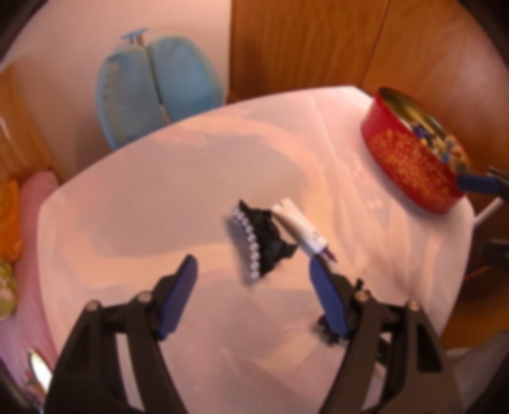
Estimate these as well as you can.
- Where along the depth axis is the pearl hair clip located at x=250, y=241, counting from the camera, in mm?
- Approx. 162 mm
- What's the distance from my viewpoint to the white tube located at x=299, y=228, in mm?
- Approx. 184 mm
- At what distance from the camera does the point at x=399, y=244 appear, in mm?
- Approx. 190 mm
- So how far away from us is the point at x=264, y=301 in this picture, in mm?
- Approx. 156 mm
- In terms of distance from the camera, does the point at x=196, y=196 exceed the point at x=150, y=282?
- Yes
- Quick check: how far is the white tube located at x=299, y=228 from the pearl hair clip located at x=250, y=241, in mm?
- Approx. 52 mm
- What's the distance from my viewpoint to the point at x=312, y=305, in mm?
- Approx. 155 mm
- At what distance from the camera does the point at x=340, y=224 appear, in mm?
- Approx. 199 mm
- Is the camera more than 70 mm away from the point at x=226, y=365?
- Yes
